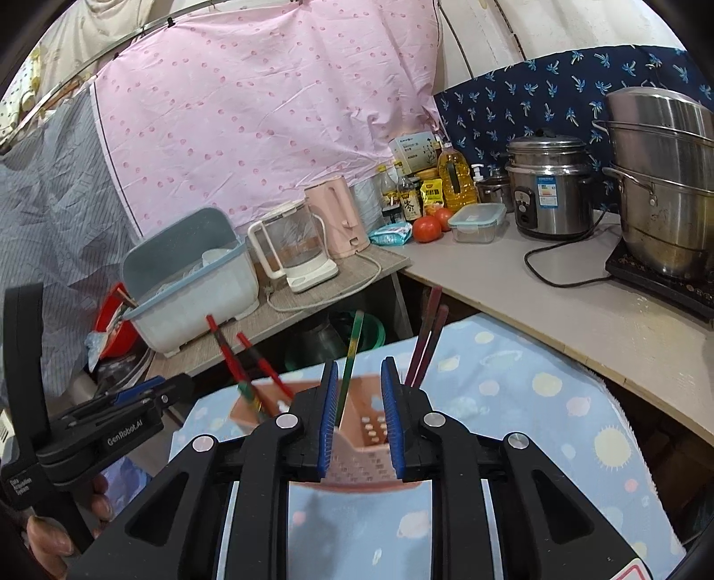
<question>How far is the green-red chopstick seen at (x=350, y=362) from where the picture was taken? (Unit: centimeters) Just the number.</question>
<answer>24.8</answer>
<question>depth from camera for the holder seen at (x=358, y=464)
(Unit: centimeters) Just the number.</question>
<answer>24.8</answer>
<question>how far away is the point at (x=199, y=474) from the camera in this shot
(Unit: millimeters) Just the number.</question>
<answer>52</answer>
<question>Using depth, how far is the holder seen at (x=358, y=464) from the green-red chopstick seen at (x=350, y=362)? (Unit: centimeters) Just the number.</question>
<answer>11.2</answer>
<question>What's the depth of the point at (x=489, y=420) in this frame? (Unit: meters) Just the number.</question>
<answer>0.308</answer>
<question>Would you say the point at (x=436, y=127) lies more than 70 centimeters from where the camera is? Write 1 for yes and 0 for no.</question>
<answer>1</answer>
